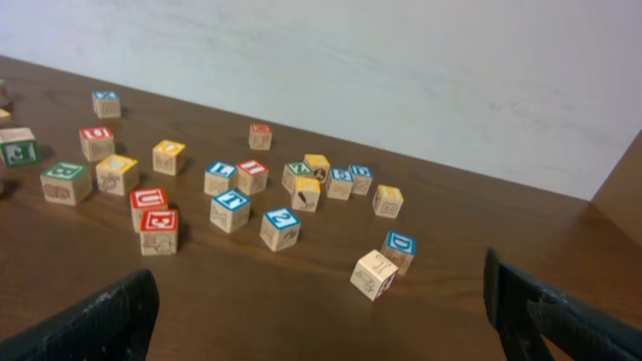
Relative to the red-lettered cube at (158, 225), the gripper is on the right.
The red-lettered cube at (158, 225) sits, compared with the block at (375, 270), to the left in the photo.
